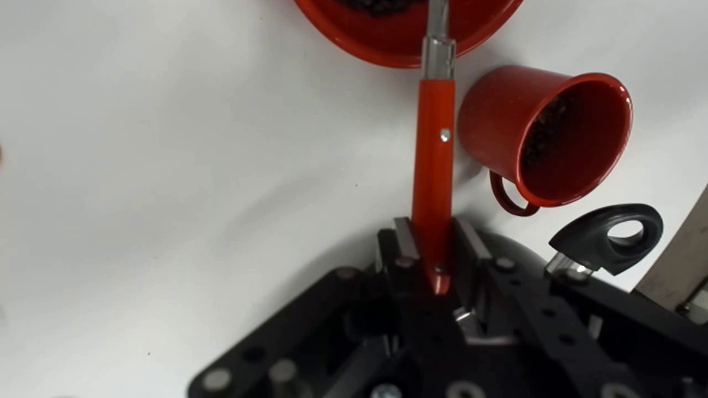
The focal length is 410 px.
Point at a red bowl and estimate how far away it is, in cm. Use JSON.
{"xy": [379, 39], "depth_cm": 23.9}
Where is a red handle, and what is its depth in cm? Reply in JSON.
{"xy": [436, 94], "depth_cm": 15.5}
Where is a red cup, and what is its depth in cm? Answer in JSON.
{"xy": [512, 93], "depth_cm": 27.0}
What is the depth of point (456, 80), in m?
0.308
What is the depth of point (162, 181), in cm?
27.2
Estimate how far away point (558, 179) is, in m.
0.299
